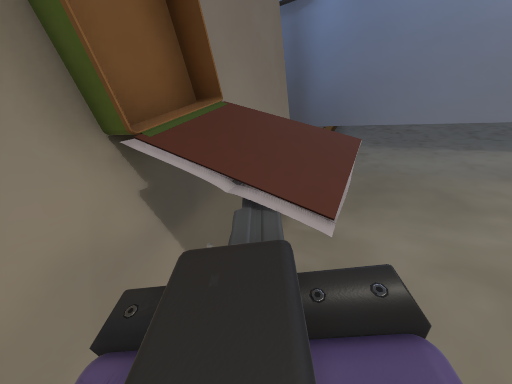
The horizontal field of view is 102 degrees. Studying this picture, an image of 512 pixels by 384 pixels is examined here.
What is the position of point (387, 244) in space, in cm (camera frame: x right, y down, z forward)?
(26.3, 10.5, 41.6)

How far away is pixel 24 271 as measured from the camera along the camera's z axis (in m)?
0.154

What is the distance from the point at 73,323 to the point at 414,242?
52.4cm

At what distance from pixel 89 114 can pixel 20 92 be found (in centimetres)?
4.0

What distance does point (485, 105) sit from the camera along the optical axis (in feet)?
1.866

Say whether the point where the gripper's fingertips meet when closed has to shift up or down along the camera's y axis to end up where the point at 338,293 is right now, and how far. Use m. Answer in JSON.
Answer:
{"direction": "down", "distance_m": 0.024}

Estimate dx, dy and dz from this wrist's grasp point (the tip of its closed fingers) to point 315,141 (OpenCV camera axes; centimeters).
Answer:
(5.0, -5.2, 2.9)

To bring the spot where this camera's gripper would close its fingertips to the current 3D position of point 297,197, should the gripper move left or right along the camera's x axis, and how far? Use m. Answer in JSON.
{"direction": "right", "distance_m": 0.022}

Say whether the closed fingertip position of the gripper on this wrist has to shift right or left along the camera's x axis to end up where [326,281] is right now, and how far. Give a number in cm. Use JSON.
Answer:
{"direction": "right", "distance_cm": 1.9}

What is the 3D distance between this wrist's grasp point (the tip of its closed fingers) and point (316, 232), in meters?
0.358

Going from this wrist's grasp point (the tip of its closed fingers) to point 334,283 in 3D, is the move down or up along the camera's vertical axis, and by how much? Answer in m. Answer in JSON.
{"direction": "down", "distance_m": 0.023}

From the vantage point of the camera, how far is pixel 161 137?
6.62 inches

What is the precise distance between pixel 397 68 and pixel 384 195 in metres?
0.407

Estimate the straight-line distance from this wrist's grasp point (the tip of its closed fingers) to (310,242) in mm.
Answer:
336

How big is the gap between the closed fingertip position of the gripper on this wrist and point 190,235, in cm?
17.4

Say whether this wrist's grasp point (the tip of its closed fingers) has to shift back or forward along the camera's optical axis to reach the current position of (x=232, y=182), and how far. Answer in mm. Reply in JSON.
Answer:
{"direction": "back", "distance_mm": 21}

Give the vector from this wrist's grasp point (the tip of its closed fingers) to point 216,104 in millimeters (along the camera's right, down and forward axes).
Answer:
(-49, -106, 80)

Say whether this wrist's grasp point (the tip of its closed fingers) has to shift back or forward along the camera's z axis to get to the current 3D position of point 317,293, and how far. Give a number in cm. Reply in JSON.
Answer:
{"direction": "back", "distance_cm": 9.5}

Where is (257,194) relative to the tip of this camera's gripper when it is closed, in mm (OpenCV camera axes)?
(-2, -5, -31)

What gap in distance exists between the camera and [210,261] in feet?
0.172
